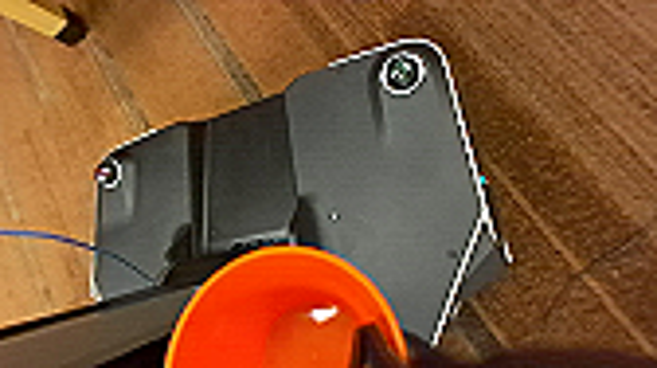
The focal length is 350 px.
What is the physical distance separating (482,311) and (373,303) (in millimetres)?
597

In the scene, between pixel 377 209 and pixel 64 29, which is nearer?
pixel 377 209

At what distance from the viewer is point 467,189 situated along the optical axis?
16.19 inches

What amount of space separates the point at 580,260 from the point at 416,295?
0.379m

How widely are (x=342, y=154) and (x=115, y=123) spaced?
33.70 inches

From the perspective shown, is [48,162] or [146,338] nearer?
[146,338]

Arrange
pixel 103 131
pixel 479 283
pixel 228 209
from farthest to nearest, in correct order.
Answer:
pixel 103 131
pixel 228 209
pixel 479 283

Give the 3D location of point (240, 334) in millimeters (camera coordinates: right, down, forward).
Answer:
(-42, 72, 169)

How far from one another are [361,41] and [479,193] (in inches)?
19.50

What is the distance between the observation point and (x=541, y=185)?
2.060 feet

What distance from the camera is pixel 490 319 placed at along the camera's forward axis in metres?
0.639

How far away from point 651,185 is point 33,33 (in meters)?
1.743

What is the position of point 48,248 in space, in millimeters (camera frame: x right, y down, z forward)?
(-872, 202, 1103)

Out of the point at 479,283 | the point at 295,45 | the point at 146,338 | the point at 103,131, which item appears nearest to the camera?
the point at 146,338

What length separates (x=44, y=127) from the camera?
1.144 m

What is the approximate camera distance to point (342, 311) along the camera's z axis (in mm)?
175

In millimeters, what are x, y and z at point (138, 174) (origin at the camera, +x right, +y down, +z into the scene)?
(-333, -17, 623)

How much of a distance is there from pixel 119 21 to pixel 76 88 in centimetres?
25.3

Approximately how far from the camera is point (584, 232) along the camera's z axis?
60.1 centimetres

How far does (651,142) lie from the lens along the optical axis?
58.1cm

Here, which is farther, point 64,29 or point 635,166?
point 64,29

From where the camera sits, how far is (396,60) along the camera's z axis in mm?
455

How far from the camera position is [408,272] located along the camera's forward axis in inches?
16.42
